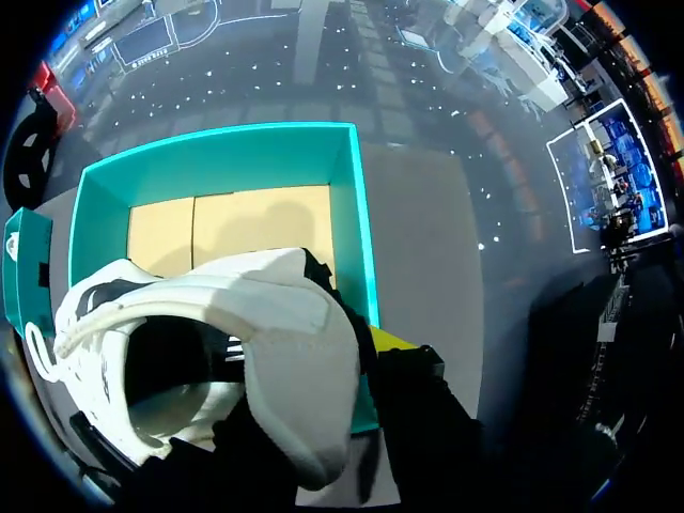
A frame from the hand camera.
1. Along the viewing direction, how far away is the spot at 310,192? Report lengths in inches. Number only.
12.8
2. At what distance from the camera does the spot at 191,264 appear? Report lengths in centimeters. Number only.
27.1
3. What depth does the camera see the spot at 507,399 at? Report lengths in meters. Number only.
0.363
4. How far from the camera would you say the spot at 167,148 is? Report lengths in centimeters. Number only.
16.8
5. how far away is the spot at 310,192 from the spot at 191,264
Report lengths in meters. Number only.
0.206
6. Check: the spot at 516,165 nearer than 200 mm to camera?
nope
